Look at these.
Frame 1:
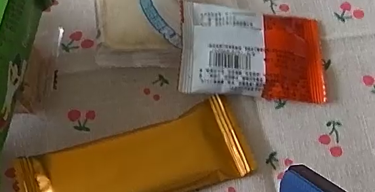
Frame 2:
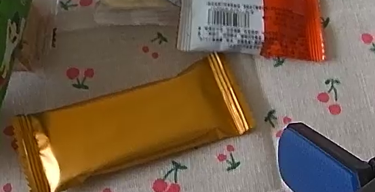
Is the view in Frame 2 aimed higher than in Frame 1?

no

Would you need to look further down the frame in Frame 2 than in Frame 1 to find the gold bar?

no

